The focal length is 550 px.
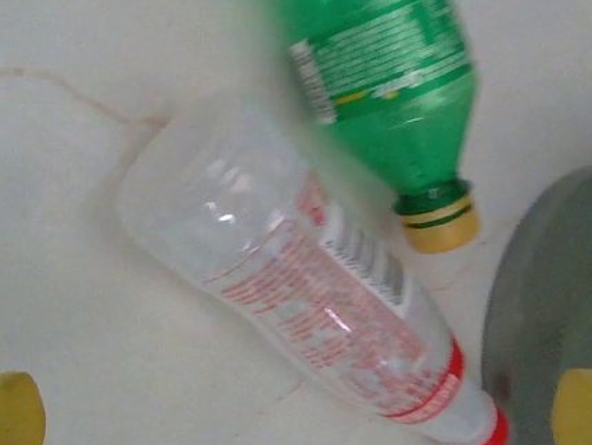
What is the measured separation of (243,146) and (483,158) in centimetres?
16.9

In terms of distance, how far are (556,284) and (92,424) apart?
0.678ft

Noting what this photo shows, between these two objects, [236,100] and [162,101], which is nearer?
[236,100]

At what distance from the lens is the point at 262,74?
0.698 ft

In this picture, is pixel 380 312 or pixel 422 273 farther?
pixel 422 273

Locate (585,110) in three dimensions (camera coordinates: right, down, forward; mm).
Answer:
(170, -66, 318)

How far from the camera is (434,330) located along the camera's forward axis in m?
0.20

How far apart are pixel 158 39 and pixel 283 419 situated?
0.15 metres

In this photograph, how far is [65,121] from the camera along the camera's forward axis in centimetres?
17.8

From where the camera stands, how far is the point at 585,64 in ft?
1.04

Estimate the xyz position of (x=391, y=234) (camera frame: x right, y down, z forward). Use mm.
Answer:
(43, 5, 248)

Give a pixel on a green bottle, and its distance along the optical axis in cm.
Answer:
(377,31), 17.4 cm

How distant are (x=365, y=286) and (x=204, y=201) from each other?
6.1cm

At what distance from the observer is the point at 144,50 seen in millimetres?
189

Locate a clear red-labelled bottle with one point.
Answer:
[301, 280]

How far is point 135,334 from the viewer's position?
0.19 meters

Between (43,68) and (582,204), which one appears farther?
(582,204)

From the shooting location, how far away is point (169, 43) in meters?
0.19

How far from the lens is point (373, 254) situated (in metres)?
0.18
